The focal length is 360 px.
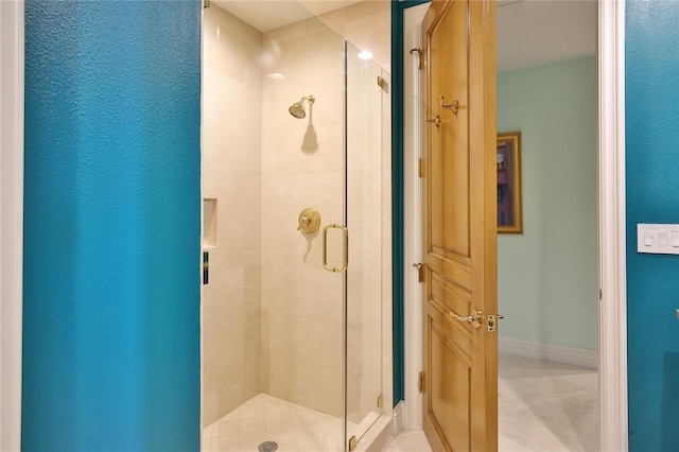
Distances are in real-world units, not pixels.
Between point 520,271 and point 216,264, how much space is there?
2751 millimetres

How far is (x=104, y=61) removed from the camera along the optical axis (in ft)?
2.52

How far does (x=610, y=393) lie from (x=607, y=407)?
0.06 metres

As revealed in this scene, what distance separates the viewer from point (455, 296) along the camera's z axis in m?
1.59

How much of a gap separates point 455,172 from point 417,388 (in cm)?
126

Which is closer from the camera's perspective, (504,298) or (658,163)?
(658,163)

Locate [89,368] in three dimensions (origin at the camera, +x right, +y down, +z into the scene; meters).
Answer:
(-0.52, 0.29, 0.75)

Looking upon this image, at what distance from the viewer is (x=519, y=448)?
6.45 feet

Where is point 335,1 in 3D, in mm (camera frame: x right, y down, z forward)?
(-21, -1295, 2084)

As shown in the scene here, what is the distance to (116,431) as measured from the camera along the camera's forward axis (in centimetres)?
79

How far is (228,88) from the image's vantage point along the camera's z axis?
5.45ft

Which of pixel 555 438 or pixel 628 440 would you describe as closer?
pixel 628 440

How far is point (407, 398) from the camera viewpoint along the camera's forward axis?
2090 mm

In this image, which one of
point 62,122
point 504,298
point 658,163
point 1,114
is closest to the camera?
point 1,114

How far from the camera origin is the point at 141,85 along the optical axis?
2.77ft

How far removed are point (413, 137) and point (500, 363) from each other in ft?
7.57

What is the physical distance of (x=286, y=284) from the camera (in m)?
1.96

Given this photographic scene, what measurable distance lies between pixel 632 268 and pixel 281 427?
177 centimetres

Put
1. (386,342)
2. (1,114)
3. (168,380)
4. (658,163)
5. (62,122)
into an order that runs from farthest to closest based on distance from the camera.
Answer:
1. (386,342)
2. (658,163)
3. (168,380)
4. (62,122)
5. (1,114)

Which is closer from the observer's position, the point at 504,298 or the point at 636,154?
the point at 636,154

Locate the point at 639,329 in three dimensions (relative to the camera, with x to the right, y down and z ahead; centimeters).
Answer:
(118, 41, 142)

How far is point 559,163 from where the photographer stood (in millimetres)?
3080

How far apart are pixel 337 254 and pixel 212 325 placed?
719 millimetres
